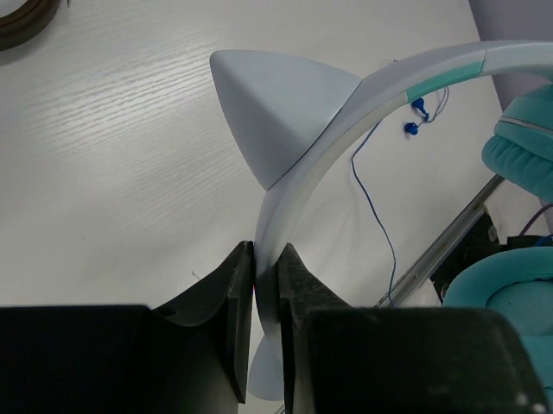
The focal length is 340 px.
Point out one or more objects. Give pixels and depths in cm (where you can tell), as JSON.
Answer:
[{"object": "band", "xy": [266, 259]}, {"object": "headband", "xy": [294, 190], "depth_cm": 10.8}]

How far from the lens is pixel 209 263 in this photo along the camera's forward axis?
0.34m

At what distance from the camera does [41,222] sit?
10.58 inches

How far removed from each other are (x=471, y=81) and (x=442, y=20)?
12.2cm

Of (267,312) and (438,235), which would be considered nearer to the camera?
(267,312)

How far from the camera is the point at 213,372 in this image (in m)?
0.06

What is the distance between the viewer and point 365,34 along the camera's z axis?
0.46 m

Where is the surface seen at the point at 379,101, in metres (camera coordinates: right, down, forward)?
(0.029, -0.032, 0.099)

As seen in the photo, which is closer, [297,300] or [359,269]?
[297,300]

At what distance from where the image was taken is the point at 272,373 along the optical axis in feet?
0.56

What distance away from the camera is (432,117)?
1.776 feet

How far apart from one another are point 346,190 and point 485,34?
464 mm

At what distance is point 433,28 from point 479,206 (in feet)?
1.04

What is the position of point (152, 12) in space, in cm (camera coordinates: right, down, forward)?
(-12.0, -18.9, 31.6)

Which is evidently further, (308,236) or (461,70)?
(308,236)

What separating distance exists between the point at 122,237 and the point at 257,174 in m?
0.23

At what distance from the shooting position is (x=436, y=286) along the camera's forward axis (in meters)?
0.53

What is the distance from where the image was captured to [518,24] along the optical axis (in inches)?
23.11
